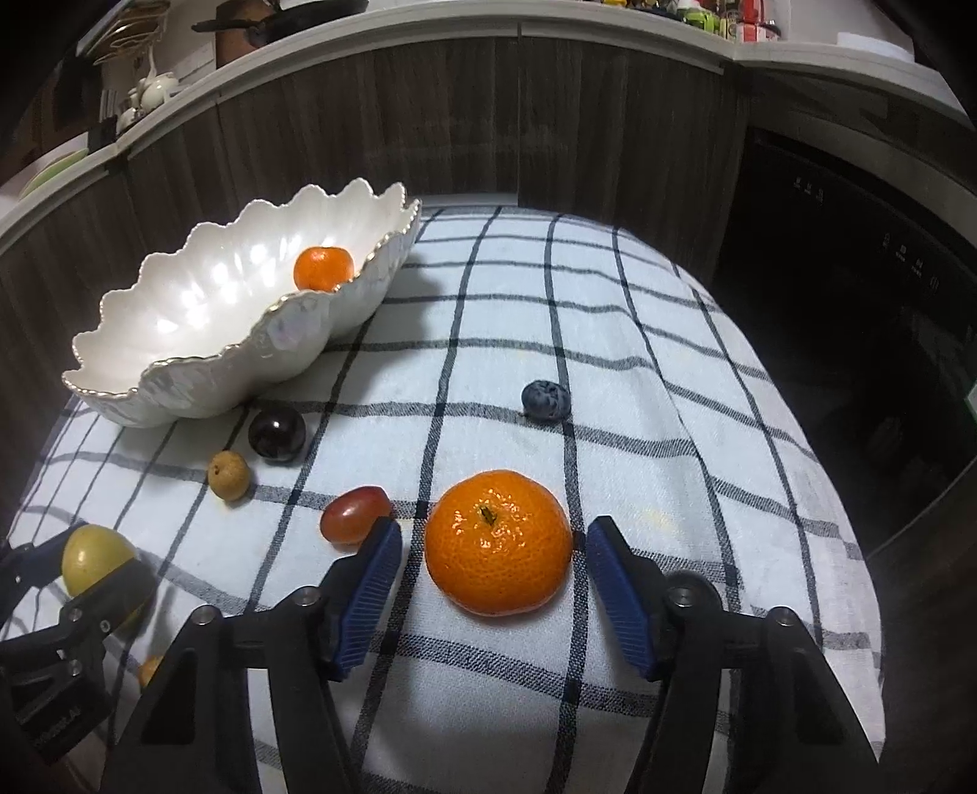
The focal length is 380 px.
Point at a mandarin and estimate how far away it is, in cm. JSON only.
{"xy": [498, 544], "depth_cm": 9.9}
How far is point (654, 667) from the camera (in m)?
0.06
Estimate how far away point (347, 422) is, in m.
0.17
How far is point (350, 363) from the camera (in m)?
0.21
